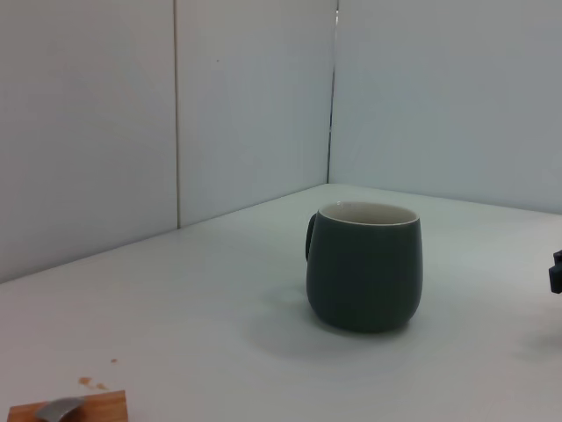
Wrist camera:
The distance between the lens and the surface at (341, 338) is 0.409 m.
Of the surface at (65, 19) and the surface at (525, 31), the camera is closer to the surface at (65, 19).
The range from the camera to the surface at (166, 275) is 0.529 m.
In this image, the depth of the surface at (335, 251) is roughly 0.410 m.
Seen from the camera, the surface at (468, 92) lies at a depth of 0.826 m.
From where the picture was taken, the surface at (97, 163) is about 0.557 m away.
